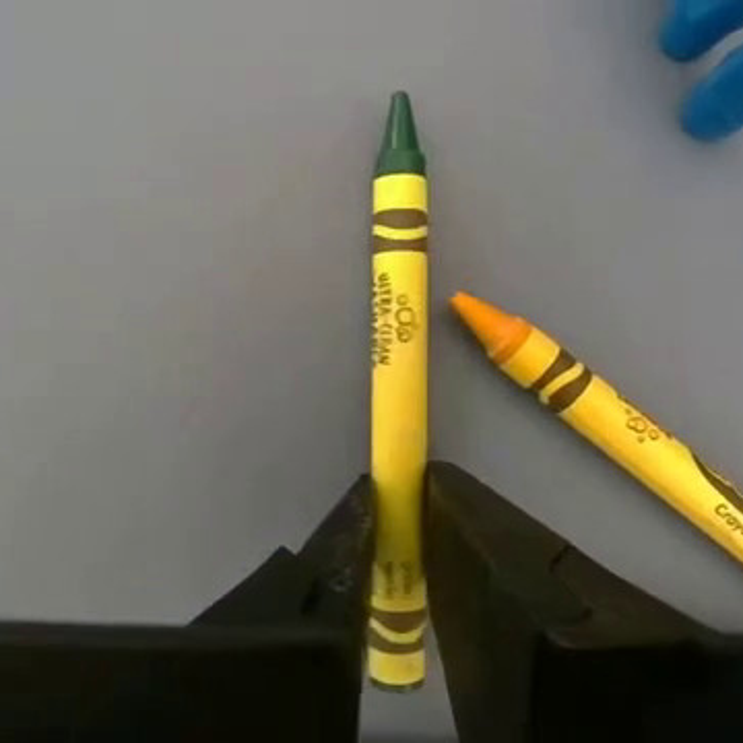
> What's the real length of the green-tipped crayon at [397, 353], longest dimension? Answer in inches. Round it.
3 inches.
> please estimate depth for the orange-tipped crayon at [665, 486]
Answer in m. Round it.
0.10 metres.
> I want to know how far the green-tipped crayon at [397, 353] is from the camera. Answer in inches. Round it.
4 inches.
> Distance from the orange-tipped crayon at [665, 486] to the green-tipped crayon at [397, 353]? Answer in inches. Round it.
2 inches.
